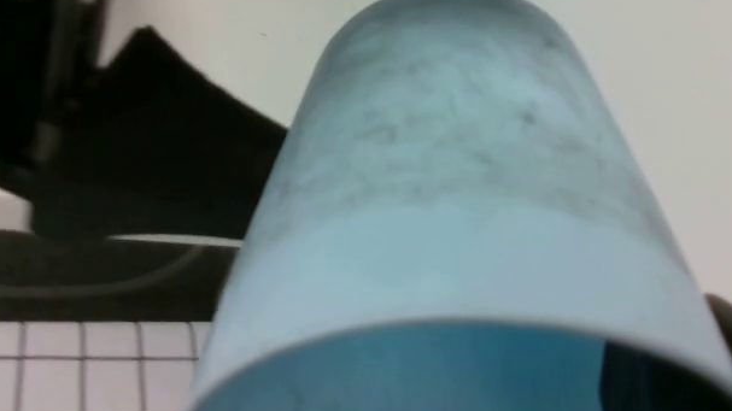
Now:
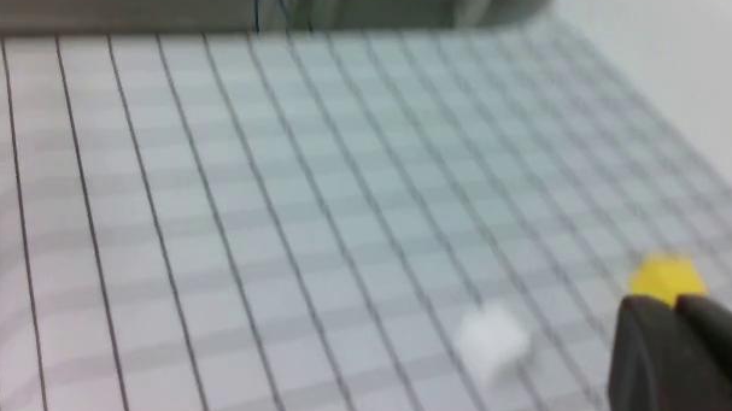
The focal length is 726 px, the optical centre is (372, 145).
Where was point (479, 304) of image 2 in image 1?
out of view
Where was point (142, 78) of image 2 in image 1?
out of view
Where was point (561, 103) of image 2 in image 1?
out of view
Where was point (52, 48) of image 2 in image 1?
out of view
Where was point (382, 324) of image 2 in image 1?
out of view
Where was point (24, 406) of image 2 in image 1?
out of view
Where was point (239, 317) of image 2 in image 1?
out of view
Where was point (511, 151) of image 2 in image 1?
out of view
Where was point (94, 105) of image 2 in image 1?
out of view
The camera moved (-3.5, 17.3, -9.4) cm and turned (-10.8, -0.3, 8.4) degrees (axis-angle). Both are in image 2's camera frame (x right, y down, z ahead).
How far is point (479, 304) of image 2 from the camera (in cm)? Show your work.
In image 1: out of view, so can't triangulate
Estimated depth ≈ 48.0 cm
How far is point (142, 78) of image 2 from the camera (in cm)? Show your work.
In image 1: out of view, so can't triangulate
Estimated depth ≈ 56.6 cm
